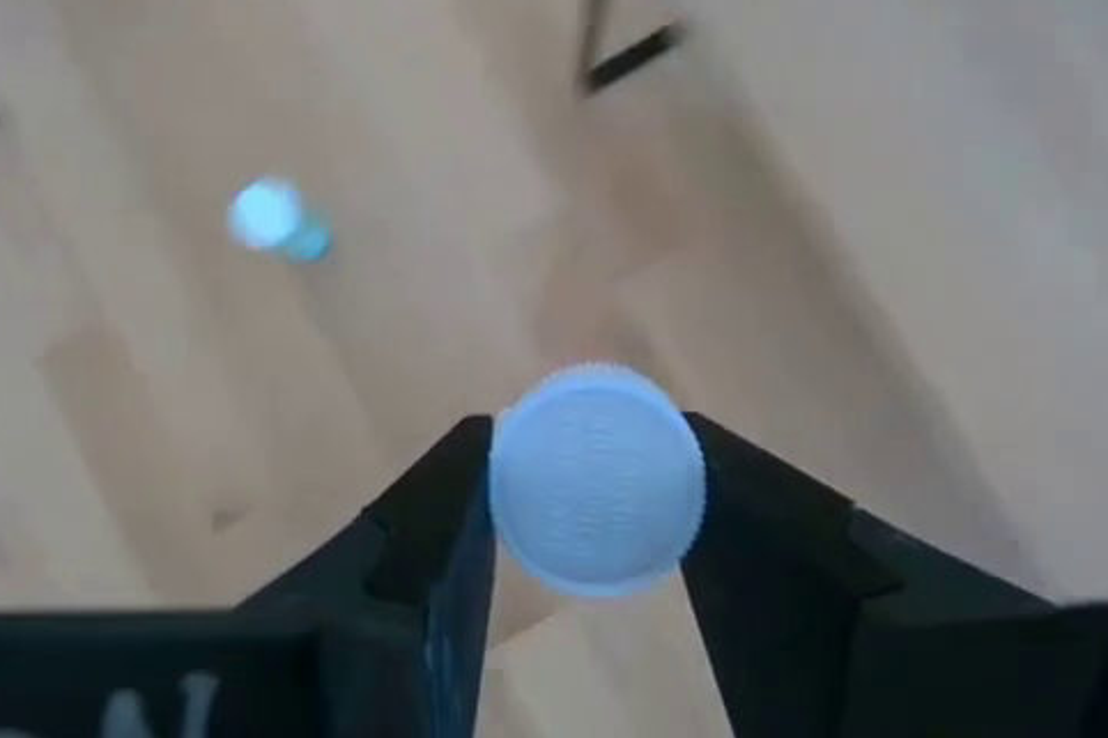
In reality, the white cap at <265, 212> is 0.033m wide.
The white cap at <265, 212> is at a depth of 0.324m.
